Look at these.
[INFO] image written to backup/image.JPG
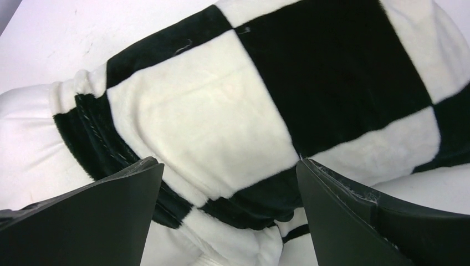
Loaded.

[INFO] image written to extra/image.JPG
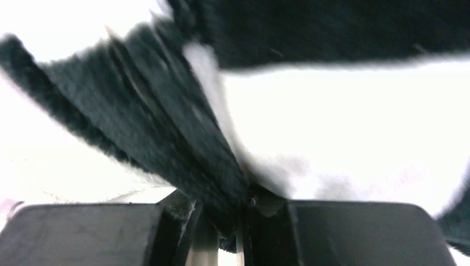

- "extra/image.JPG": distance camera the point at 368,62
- 0.098 meters
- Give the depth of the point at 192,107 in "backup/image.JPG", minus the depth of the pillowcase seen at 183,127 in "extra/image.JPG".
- 0.122 meters
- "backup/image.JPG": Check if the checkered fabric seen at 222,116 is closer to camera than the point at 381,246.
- no
